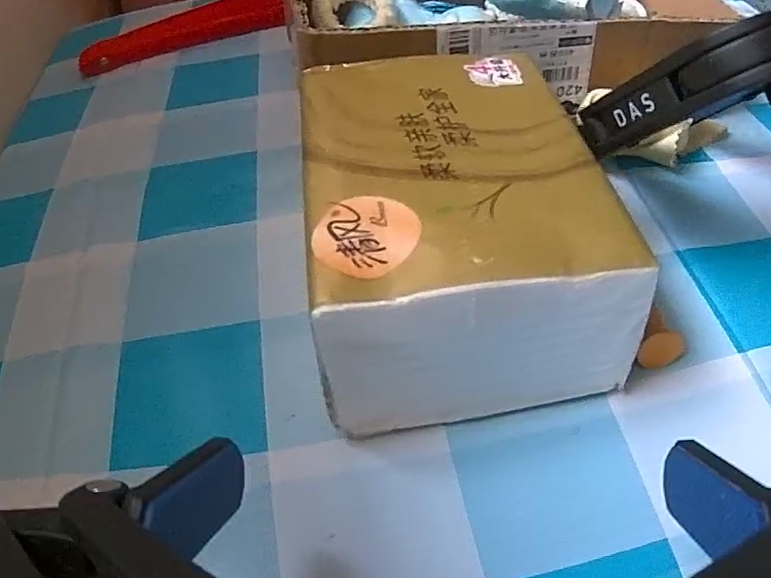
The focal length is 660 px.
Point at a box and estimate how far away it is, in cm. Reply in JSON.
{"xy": [483, 273], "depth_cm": 16.5}
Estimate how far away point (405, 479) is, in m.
0.189
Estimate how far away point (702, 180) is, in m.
0.296
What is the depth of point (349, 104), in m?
0.220
